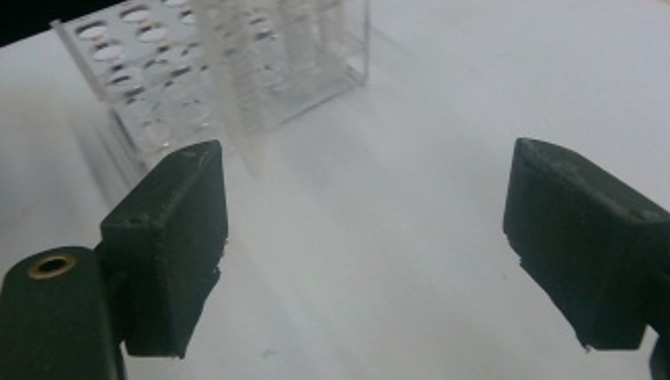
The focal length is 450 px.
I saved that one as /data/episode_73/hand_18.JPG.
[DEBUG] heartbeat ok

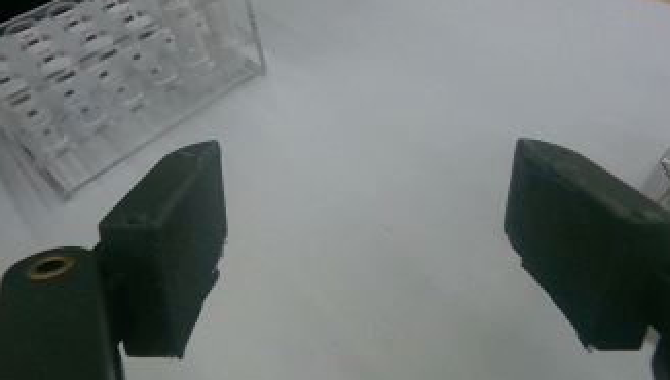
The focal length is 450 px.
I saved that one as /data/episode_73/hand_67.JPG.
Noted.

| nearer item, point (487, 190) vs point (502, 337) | point (502, 337) |
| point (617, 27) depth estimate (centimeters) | 31 |
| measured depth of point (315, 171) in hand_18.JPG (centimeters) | 25 |
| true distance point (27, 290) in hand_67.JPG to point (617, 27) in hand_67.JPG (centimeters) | 37 |
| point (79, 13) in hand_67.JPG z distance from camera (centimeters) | 25 |
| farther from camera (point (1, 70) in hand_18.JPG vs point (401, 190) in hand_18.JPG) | point (1, 70) in hand_18.JPG |
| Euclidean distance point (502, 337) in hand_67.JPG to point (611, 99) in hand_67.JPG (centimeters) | 17 |
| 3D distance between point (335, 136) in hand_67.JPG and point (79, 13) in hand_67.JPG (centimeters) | 16 |
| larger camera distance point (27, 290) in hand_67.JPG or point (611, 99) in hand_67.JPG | point (611, 99) in hand_67.JPG |
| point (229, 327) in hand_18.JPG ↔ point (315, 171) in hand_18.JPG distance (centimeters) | 10 |
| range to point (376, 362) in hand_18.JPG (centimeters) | 19 |
